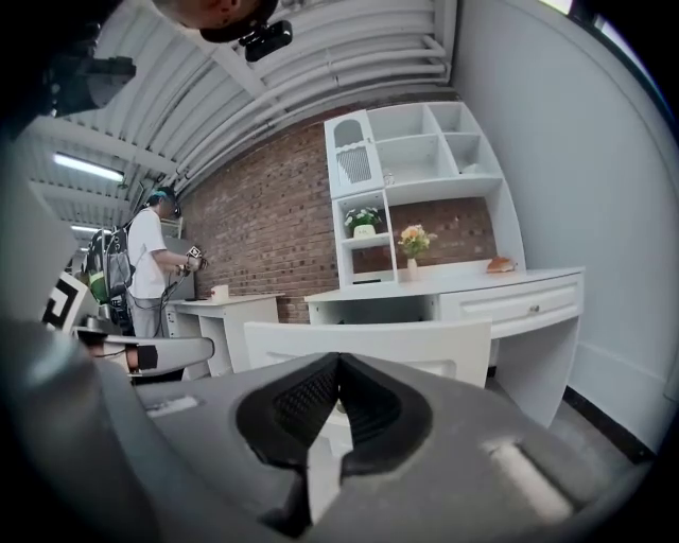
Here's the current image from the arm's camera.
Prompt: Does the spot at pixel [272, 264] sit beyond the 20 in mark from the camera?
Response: yes

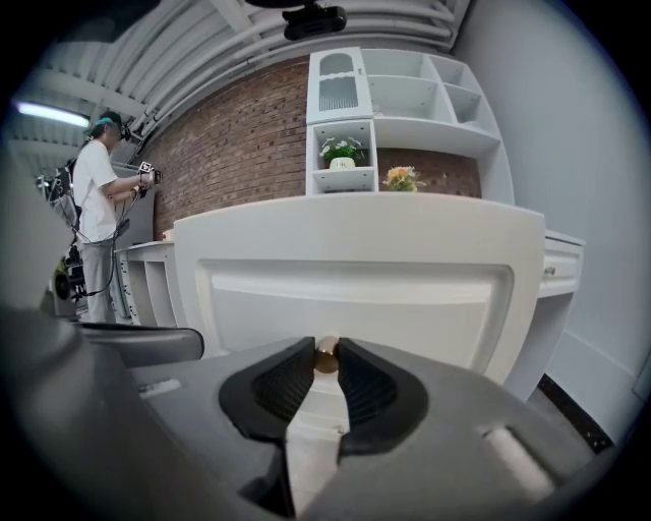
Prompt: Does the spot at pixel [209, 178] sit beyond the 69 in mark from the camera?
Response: no

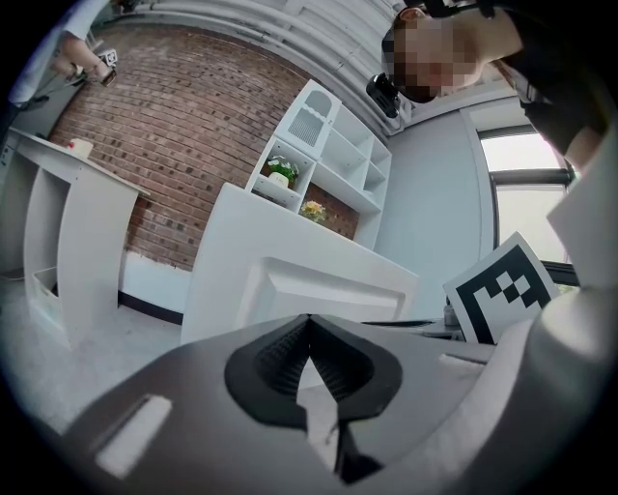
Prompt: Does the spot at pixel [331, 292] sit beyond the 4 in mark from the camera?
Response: yes

